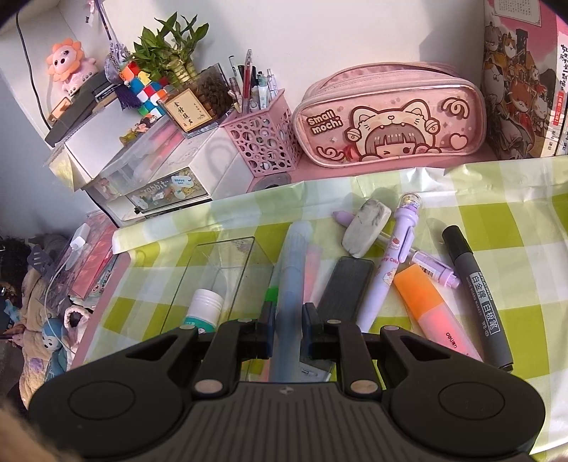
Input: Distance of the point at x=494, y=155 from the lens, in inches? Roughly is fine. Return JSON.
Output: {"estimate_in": 9}
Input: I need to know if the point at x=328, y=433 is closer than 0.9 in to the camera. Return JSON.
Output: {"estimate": false}
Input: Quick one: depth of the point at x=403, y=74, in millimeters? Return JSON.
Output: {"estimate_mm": 207}
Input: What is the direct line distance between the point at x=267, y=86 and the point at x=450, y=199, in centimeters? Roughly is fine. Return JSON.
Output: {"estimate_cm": 23}
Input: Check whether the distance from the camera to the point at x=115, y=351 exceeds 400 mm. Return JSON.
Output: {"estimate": false}
